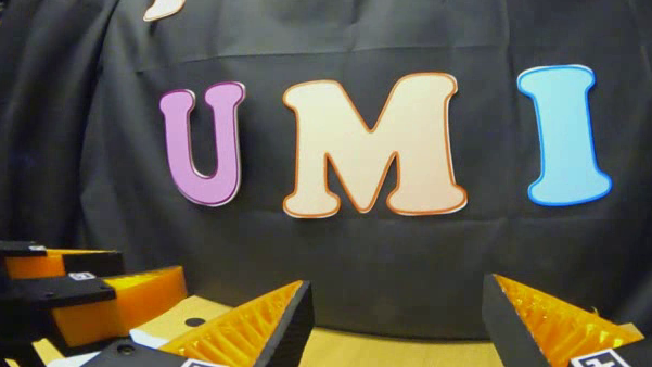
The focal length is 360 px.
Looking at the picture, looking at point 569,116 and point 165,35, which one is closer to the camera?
point 569,116

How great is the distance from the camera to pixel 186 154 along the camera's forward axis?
0.775 metres

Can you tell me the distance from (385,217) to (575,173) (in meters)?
0.372

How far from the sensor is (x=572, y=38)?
1.659 ft

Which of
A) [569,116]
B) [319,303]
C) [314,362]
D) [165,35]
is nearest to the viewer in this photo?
[569,116]

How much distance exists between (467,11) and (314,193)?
0.532 meters

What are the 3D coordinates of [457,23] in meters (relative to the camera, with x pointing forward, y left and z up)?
(0.597, -0.259, 0.368)

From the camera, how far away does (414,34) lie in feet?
2.043

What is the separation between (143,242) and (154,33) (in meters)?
0.665

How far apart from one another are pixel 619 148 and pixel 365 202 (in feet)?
1.693

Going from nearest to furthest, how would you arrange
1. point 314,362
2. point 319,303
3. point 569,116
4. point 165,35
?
point 569,116
point 314,362
point 319,303
point 165,35

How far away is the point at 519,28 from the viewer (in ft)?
1.795

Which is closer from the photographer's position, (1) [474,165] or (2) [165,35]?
(1) [474,165]

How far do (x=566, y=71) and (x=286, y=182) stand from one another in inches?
24.28

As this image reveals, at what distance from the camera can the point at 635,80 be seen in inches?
17.97

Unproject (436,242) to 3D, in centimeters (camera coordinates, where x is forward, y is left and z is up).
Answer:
(61.1, -19.9, -12.9)

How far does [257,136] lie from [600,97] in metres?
0.707

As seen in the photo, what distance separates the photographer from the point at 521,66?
55.1 cm

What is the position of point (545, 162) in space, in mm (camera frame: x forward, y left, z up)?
(538, -394, 32)

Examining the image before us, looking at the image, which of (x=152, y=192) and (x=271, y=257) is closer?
(x=271, y=257)

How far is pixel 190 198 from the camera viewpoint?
2.558ft

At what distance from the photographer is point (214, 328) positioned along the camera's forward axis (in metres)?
0.111

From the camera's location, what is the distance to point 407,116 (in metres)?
0.619
